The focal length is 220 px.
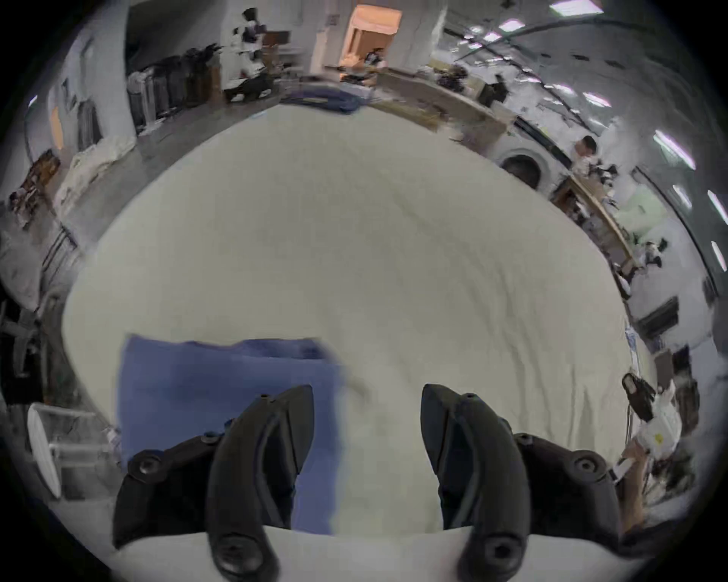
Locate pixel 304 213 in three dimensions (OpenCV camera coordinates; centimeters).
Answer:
(-8.5, -11.1, 28.5)

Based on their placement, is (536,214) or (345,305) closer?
(345,305)

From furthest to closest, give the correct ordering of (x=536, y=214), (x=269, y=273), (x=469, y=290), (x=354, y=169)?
(x=536, y=214)
(x=354, y=169)
(x=469, y=290)
(x=269, y=273)

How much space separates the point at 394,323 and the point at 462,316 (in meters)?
0.102

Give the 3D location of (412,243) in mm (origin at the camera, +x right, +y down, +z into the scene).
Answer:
(71, -72, 309)

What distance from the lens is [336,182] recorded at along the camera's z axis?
337 millimetres

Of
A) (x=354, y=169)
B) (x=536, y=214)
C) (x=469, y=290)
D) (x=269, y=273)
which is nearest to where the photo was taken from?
(x=269, y=273)

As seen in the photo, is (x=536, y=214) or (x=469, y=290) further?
(x=536, y=214)

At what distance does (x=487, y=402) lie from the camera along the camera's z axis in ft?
0.719

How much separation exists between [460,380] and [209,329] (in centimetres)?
28.3

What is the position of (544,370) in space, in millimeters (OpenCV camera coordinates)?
(303, 132, 265)

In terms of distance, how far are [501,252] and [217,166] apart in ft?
1.879

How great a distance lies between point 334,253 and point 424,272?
0.123 metres

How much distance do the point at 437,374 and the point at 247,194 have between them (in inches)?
14.26

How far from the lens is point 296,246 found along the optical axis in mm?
255

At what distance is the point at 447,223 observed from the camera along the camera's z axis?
36.0 centimetres

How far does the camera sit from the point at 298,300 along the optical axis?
223 millimetres

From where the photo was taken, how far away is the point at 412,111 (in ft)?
4.314

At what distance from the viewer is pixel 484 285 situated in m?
0.310

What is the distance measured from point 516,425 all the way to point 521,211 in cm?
60.9

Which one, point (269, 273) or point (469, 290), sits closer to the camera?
point (269, 273)

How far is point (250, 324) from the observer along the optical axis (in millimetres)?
198

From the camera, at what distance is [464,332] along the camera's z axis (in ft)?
0.850
